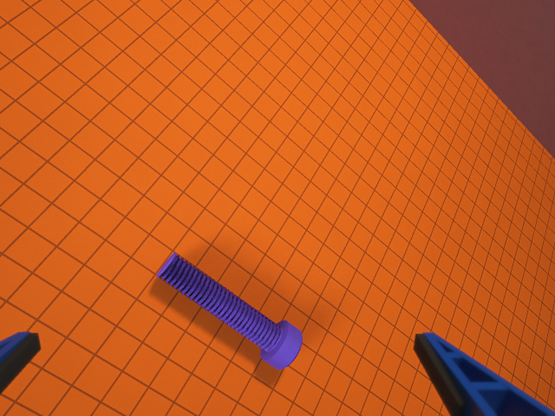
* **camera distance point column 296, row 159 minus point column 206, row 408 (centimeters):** 7
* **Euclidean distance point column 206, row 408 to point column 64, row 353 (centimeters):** 10
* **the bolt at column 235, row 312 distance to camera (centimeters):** 25
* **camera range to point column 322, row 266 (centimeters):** 32
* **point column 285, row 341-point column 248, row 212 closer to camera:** point column 285, row 341
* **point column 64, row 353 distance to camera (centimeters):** 23
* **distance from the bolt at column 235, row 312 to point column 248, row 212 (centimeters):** 8
